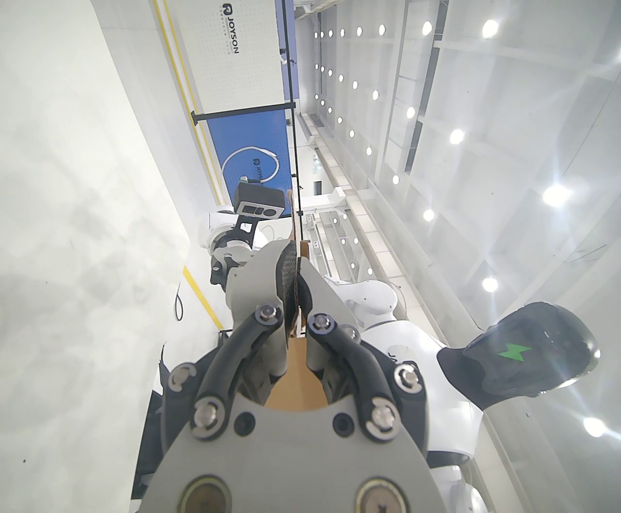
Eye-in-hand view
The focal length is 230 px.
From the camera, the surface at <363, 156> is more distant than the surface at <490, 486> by 3.19 m.
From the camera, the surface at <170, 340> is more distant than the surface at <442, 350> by 1.07 m.
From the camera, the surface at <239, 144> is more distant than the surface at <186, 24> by 0.83 m.
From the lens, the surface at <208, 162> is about 2.98 m away.
